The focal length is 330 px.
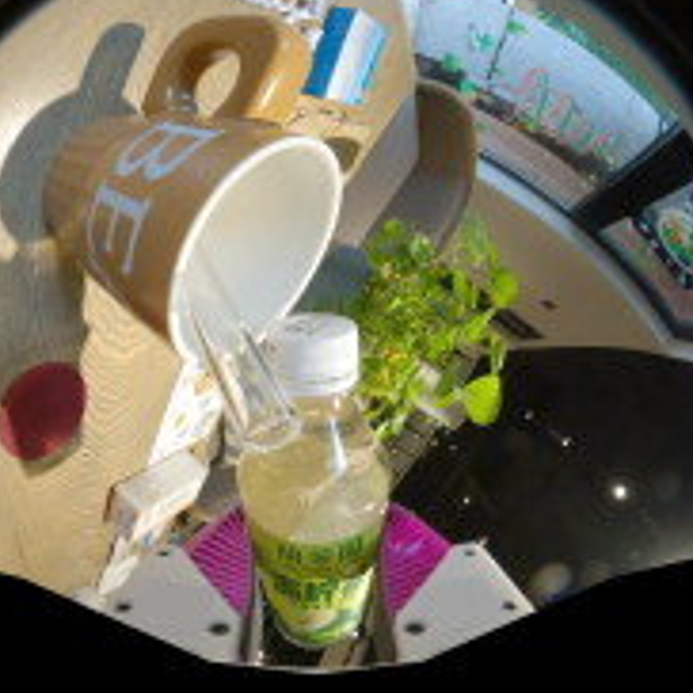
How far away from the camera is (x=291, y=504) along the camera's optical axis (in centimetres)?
9.0

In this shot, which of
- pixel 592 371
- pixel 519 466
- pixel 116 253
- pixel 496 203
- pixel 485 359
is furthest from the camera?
pixel 485 359

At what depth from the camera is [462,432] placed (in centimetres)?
497.5

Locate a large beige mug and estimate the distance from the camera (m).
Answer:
(203, 215), 0.068 m

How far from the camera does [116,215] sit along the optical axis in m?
0.074

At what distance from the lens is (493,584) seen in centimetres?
6.9

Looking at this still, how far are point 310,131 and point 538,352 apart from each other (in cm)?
455.1

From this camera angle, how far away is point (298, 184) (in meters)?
0.123

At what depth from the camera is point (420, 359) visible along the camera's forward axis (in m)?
0.346

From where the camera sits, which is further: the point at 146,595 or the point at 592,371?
the point at 592,371

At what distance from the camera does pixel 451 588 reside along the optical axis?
71 mm

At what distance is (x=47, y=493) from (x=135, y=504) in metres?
0.124

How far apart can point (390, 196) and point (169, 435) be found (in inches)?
46.52

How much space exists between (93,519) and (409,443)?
6.310m

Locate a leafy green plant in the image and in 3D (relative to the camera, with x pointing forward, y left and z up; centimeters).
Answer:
[447, 317], at (32.9, -10.3, 3.0)

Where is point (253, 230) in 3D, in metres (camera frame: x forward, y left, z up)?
(0.143, 0.042, 0.054)

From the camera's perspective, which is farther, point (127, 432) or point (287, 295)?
point (127, 432)

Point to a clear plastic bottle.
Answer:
(314, 481)

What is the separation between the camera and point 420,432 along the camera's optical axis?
20.040 feet

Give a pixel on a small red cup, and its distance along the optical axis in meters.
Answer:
[43, 409], 0.157 meters

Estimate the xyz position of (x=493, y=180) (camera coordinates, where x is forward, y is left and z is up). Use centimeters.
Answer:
(138.4, -74.1, 83.1)
